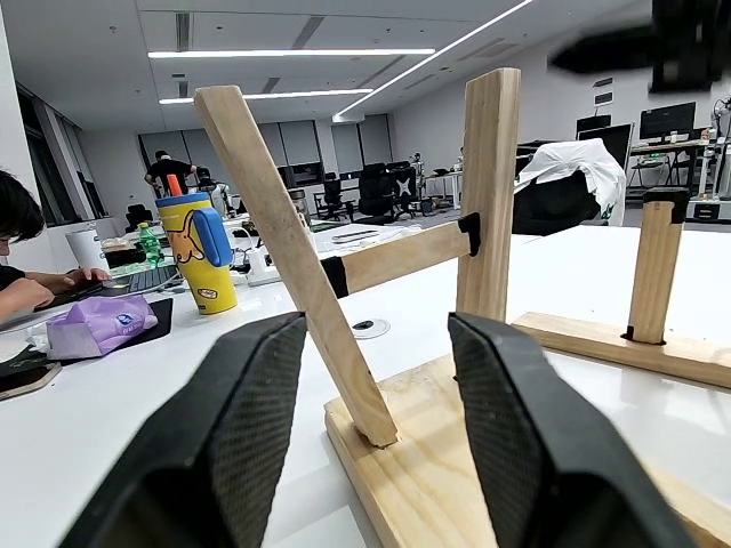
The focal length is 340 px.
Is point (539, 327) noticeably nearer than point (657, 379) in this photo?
No

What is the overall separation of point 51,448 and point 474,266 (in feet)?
1.34

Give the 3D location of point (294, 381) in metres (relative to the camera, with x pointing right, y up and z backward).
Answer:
(-0.020, -0.022, -0.089)

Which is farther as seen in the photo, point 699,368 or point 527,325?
point 527,325

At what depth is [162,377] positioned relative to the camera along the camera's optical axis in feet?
1.38

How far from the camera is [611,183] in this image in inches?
61.42

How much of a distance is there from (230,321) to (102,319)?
17.7cm

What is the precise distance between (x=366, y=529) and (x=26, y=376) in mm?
534

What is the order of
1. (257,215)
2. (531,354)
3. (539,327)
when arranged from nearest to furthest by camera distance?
(531,354), (257,215), (539,327)

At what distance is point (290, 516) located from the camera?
8.35 inches

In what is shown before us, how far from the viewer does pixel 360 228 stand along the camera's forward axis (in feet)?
4.35

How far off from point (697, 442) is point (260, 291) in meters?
0.67

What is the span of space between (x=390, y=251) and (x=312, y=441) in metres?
0.16

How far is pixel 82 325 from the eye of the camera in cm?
49.4

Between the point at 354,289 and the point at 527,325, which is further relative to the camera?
the point at 527,325

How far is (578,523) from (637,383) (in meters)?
0.29

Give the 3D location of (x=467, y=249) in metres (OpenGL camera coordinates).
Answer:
(0.065, 0.034, -0.238)

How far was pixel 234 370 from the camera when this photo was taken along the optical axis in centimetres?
6.5

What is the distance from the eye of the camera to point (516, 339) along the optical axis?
2.91 inches

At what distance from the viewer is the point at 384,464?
0.662 feet

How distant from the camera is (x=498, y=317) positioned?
24.4 centimetres

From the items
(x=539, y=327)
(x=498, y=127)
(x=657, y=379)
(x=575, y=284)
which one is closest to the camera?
(x=498, y=127)

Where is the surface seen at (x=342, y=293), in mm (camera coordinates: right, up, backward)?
(-18, 2, -203)
